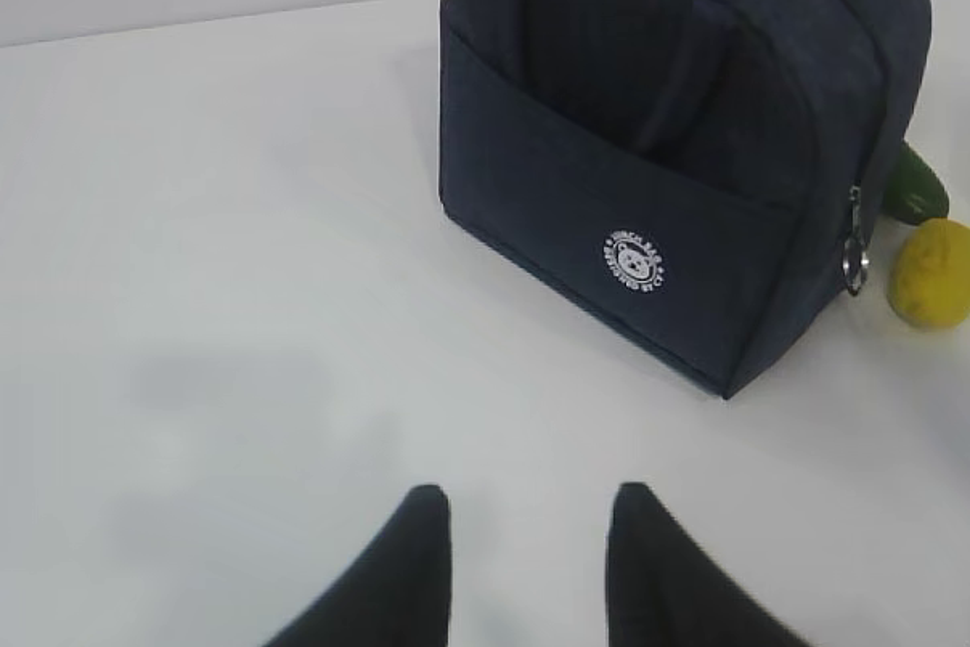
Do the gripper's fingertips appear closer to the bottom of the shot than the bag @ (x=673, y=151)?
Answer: yes
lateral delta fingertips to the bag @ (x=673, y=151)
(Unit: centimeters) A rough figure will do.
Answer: 6 to the right
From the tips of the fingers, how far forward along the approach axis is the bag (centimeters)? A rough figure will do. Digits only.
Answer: 23
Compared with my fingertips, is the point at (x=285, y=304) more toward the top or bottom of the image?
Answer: top
